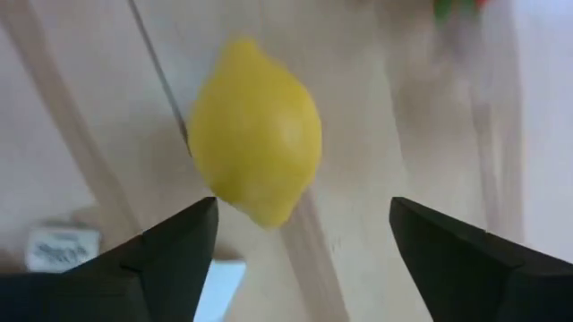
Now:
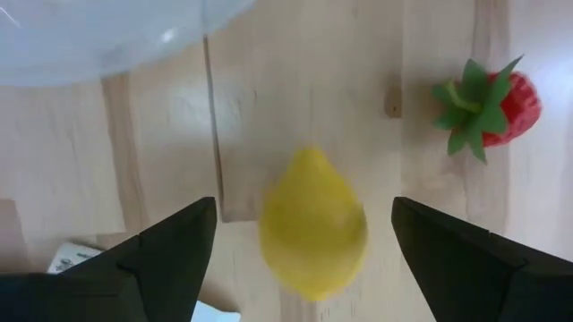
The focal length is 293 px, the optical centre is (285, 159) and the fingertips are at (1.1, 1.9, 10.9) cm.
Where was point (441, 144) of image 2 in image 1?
[428, 21]
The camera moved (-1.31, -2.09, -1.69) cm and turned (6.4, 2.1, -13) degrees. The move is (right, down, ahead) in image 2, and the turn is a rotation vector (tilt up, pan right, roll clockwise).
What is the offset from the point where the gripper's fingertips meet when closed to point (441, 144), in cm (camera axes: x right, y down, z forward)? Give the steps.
In image 1: (428, 21)
Lens distortion: small
With the camera's turn undone = (428, 21) rotated by (-6.4, -2.1, 13) degrees = (432, 93)
Shift in y = 93 - 144 = -51 px
Pixels from centre = 93 - 159 = -66 px
Depth = (focal length * move down - pixels from centre * move ahead) / shift = (293 * (-2.09) - (-66) * (-1.69)) / (-51) = (-612.37 - 111.54) / (-51) = -723.91 / (-51) = 14.2 cm
Right of the camera = (x - centre x) * depth / focal length = (441 - 285) * 14.2 / 293 = 7.6 cm
Down from the camera = (y - centre y) * depth / focal length = (144 - 159) * 14.2 / 293 = -0.7 cm
Offset = (right, down, depth) - fingertips = (7.6, -0.7, 14.2) - (1.1, 1.9, 10.9) = (6.5, -2.6, 3.3) cm
Is that point where the fingertips would close? no
